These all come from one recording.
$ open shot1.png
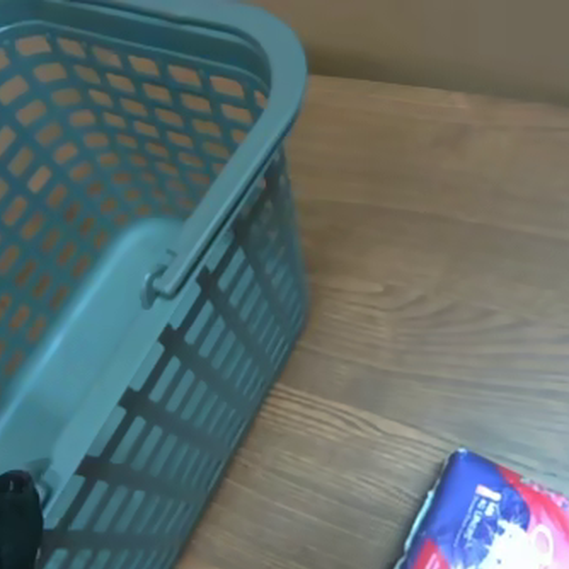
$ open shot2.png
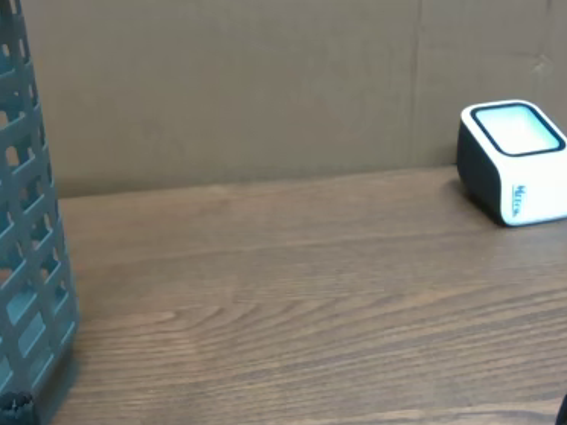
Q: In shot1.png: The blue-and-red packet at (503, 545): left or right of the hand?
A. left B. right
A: B. right
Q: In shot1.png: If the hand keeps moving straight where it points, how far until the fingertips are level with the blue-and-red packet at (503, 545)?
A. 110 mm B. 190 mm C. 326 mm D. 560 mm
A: B. 190 mm
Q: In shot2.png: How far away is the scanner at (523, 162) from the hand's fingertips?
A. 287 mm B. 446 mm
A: B. 446 mm
